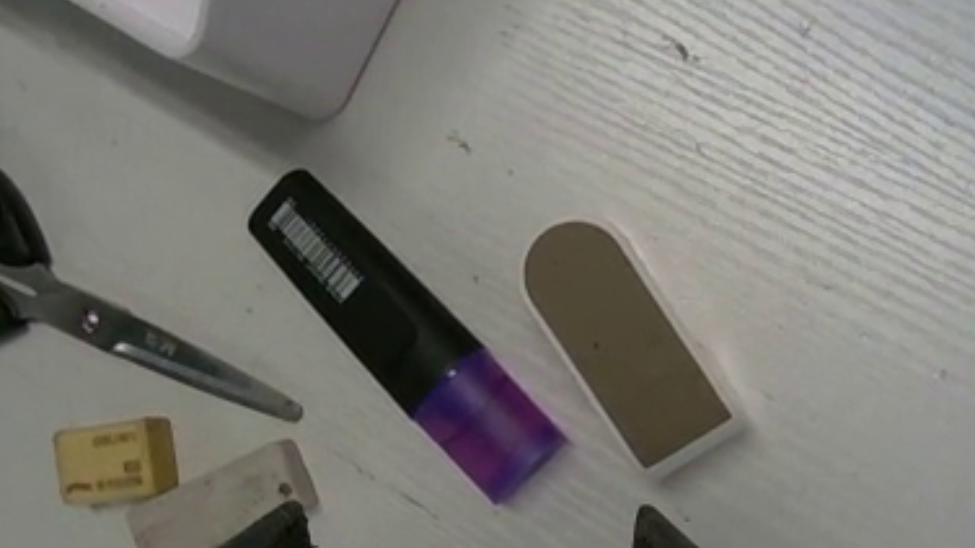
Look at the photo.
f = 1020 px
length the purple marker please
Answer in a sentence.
The object referred to as the purple marker is roughly 4.1 inches long.
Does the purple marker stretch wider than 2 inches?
No.
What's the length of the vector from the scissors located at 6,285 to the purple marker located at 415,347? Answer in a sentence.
In the real scene, the scissors located at 6,285 and the purple marker located at 415,347 are separated by 5.5 inches, point to point.
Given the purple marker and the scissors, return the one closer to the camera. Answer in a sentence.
In the comparison between the purple marker and the scissors, the closer to the camera is the purple marker.
